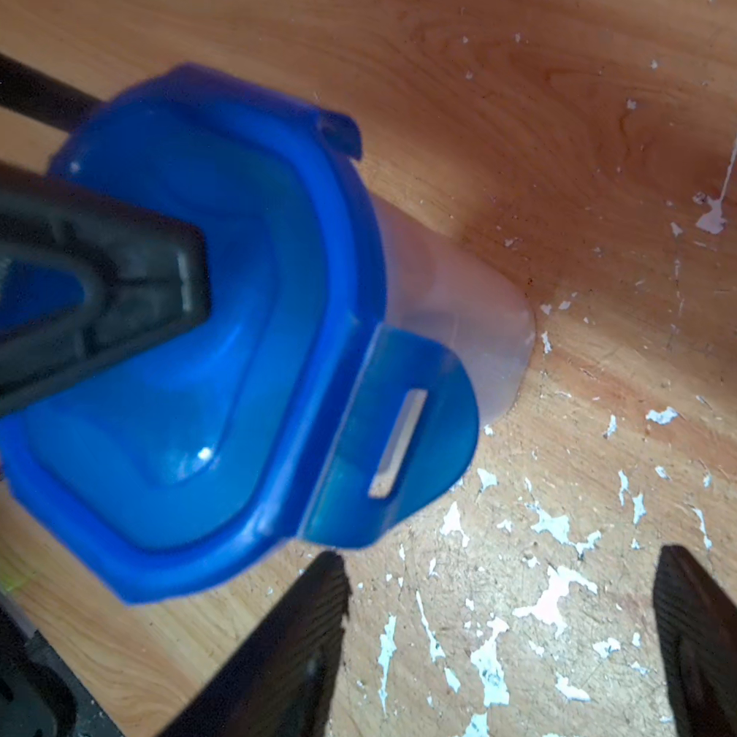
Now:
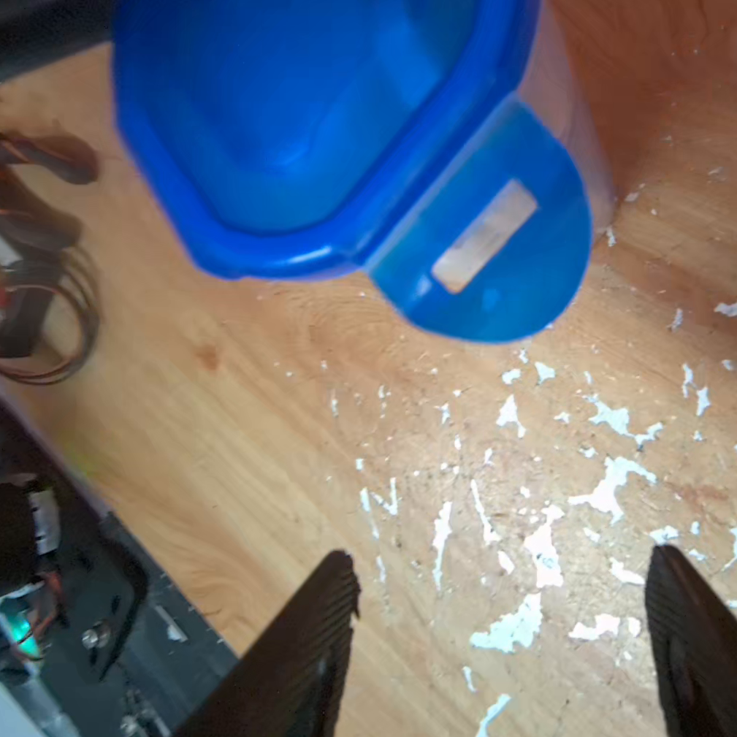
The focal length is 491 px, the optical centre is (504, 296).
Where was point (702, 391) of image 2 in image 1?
[637, 498]
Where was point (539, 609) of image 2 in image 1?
[486, 730]
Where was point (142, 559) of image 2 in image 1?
[69, 684]
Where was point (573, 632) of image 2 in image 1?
out of view
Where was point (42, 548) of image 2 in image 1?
out of view
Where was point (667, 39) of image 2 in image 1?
[592, 157]
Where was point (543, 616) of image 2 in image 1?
out of view
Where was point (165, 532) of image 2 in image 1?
[96, 653]
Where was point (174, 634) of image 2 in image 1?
out of view
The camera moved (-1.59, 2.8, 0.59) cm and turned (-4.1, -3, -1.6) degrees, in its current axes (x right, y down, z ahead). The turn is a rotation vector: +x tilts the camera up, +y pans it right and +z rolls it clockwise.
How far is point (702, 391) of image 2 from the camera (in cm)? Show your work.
In image 1: (637, 498)
Lens distortion: small, but non-square pixels can throw off triangulation
Depth by eye ≈ 19.1 cm
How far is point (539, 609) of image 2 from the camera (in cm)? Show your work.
In image 1: (486, 730)
Lens distortion: small, but non-square pixels can throw off triangulation
Depth by eye ≈ 20.8 cm
